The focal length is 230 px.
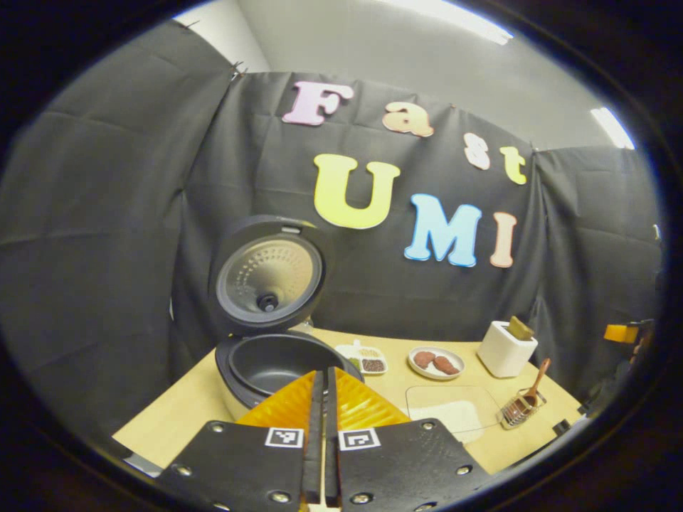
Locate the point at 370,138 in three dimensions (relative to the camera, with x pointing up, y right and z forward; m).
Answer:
(0.602, 0.137, 0.892)

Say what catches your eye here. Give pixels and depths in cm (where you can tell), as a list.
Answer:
- clear tray (449, 411)
- rice cooker (268, 355): 43.5 cm

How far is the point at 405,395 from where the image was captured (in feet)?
1.650

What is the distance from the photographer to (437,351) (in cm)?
75.3

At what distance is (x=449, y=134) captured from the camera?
2.971 feet

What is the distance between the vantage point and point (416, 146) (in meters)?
0.913

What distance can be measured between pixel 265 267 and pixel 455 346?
89.5 centimetres

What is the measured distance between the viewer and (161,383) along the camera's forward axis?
1.947ft

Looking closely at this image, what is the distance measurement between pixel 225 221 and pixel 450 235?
983 mm

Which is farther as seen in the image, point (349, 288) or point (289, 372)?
point (349, 288)

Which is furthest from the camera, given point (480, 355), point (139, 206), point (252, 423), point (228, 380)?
point (480, 355)

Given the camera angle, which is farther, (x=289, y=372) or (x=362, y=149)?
(x=362, y=149)

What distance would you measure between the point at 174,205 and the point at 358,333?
39.45 inches

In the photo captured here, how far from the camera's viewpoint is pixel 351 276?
92.4 centimetres

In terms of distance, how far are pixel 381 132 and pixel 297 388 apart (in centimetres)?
109.5

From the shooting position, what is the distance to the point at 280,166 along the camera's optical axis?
85.5 cm

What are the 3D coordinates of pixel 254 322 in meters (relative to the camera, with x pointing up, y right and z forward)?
(-0.154, -0.177, 0.421)

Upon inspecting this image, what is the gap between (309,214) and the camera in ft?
2.894
